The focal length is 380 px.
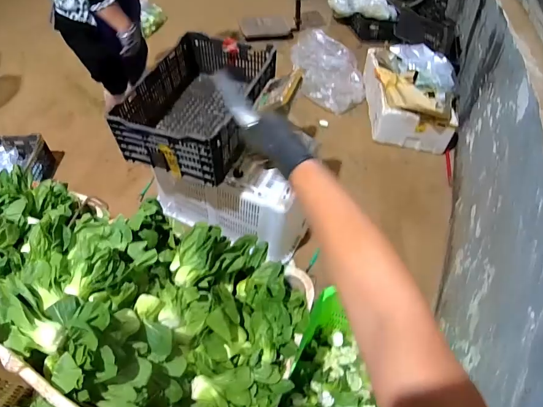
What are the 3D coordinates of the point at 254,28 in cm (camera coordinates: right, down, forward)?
(-6.6, -132.8, 265.0)

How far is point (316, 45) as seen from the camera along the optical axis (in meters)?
2.271

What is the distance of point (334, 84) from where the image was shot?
215.0cm

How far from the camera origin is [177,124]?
56.20 inches

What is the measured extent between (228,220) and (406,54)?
1515mm

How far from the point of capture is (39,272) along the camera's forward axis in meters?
0.688

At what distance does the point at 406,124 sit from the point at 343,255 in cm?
181.4

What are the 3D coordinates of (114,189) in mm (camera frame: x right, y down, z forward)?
(-801, -83, 1826)

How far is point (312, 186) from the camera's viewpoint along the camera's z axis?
38.8 cm

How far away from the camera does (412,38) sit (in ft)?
7.329

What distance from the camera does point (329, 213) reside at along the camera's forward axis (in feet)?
1.191

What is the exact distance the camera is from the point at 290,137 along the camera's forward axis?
46.5 cm

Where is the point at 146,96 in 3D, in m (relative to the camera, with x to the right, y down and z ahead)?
(-0.445, -0.410, 1.315)

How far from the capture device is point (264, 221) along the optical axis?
1397 millimetres
